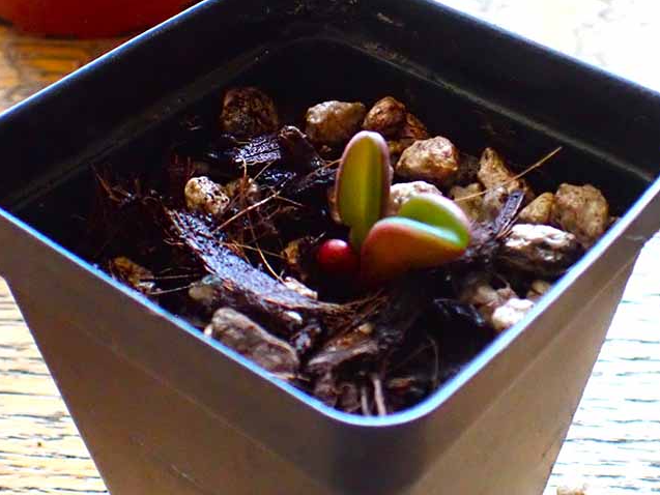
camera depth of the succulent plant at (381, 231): 0.22 m.
